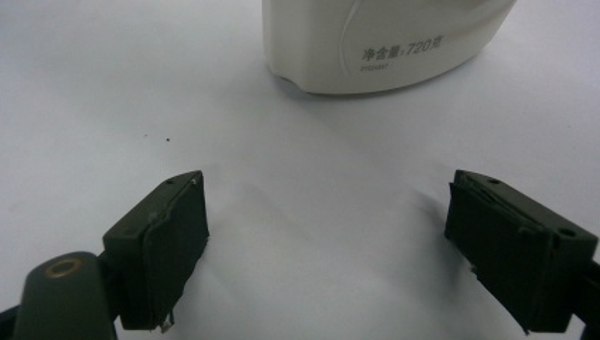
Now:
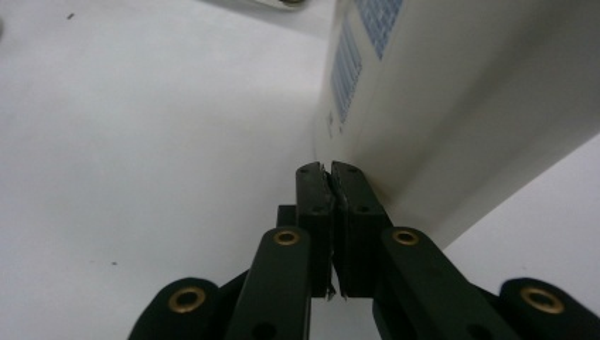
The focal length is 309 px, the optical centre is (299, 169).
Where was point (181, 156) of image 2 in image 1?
[245, 48]
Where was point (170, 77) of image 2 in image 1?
out of view
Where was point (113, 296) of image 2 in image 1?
[165, 171]
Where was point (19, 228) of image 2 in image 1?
[78, 99]
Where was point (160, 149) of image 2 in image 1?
[223, 39]
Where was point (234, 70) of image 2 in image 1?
out of view
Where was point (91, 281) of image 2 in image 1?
[143, 154]
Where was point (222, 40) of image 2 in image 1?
out of view
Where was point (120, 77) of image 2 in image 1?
out of view
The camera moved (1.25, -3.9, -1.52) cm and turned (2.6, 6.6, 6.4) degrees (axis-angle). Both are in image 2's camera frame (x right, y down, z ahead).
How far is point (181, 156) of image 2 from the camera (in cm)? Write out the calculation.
Match in image 1: (245, 48)
Lens distortion: small
Without the rotation = (245, 48) rotated by (-2.6, -6.6, -6.4) degrees = (196, 69)
Parallax in y = 69 - 156 = -87 px
Pixels from centre = 69 - 169 = -100 px
Depth = (focal length × move down - pixels from centre × move ahead) / parallax = (309 × (-3.9) - (-100) × (-1.52)) / (-87) = (-1205.1 - 152) / (-87) = -1357.1 / (-87) = 15.6 cm
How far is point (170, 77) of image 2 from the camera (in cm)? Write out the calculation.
Match in image 1: out of view, so can't triangulate
Depth by eye ≈ 18.0 cm
